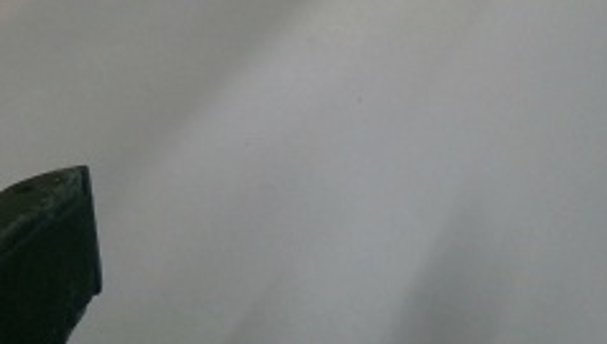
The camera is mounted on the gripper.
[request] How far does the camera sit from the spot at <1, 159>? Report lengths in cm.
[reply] 16.0 centimetres or so.
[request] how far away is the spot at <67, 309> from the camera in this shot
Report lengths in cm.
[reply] It's roughly 7.9 centimetres from the lens.
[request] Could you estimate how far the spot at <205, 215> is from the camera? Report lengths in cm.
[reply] It's 15.5 centimetres away.
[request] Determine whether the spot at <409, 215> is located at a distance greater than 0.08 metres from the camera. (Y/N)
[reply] Y
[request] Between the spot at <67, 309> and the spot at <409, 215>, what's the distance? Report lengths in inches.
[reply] It comes to 4.0 inches.
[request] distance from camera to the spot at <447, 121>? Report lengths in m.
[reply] Roughly 0.181 metres.
